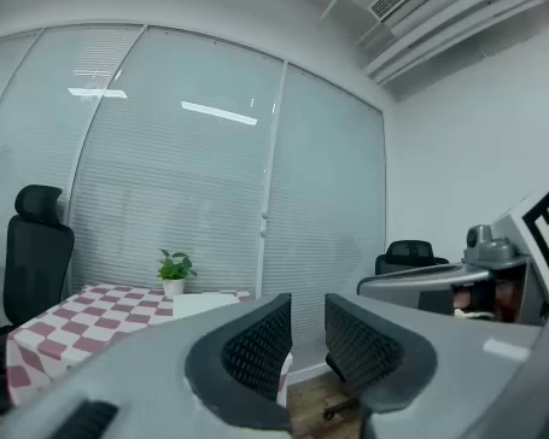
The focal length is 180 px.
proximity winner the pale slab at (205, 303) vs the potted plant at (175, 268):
pale slab
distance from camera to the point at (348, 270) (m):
1.27
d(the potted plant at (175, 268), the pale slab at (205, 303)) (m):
0.28
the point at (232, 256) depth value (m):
1.03
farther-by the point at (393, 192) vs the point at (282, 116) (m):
0.29
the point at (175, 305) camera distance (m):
0.58
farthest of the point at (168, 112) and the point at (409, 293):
point at (168, 112)
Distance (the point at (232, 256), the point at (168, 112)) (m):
0.90
